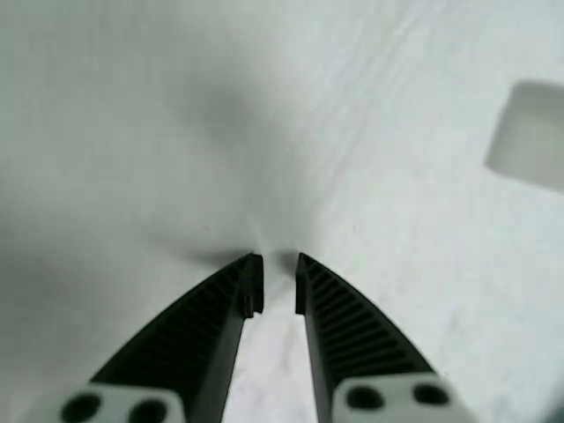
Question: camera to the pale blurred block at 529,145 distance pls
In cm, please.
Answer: About 15.5 centimeters.

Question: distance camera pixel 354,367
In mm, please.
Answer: The depth is 87 millimeters.

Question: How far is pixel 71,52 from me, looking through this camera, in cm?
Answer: Estimated at 13.0 centimeters.

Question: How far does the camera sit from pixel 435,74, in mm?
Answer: 144 millimeters or so.

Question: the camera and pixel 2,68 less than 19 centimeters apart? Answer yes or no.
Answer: yes

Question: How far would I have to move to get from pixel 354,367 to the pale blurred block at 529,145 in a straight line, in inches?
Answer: About 4.8 inches, straight-line.

